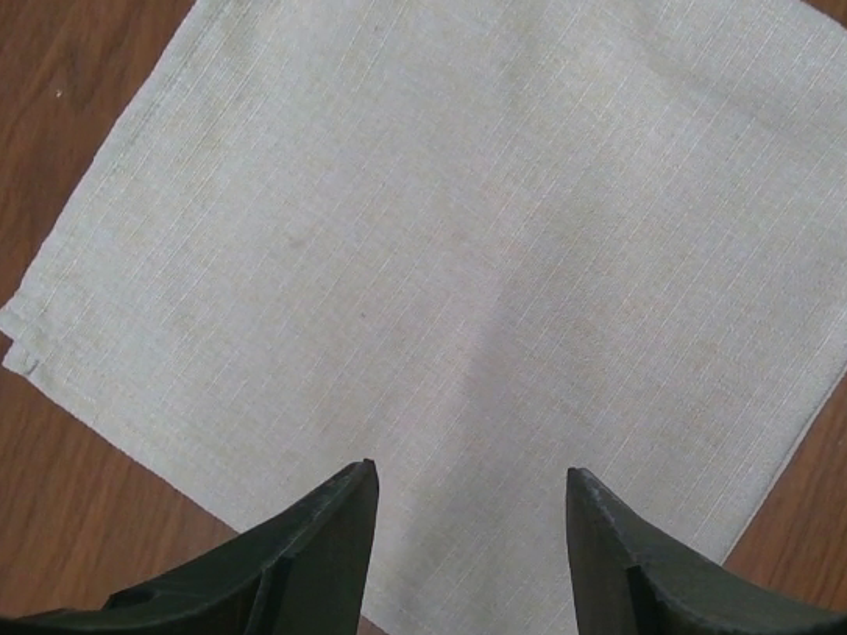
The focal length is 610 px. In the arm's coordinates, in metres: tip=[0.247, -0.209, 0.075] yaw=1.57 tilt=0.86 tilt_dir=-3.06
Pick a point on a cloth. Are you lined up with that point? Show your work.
Cloth: at (478, 245)
Where the gripper would land, going straight down: (492, 452)
Error right in the picture ≈ -0.005 m
Error up in the picture ≈ 0.071 m
Picture right, in the arm's axes = (cos(yaw), sin(yaw)) = (cos(1.57), sin(1.57)) = (0.001, 1.000)
Picture up, in the arm's axes = (-sin(yaw), cos(yaw)) = (-1.000, 0.001)
Move = error right × picture right + error up × picture up = -0.005 × (0.001, 1.000) + 0.071 × (-1.000, 0.001) = (-0.071, -0.005) m
New position = tip + move = (0.247, -0.209) + (-0.071, -0.005) = (0.176, -0.214) m
Length of the move = √((-0.071)² + (-0.005)²) = 0.071 m
Lined up (within 0.02 m)? 0.071 ≥ 0.02, so no
